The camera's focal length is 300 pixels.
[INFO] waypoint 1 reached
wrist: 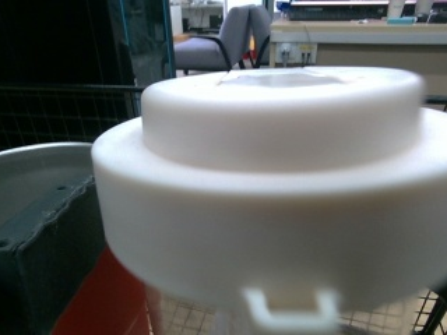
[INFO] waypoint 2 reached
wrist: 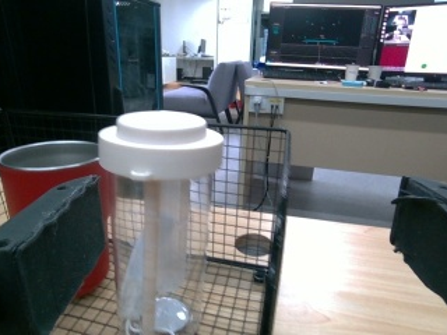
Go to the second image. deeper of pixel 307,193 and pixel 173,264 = pixel 307,193
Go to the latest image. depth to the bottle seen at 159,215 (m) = 0.2
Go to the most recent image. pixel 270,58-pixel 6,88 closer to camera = pixel 6,88
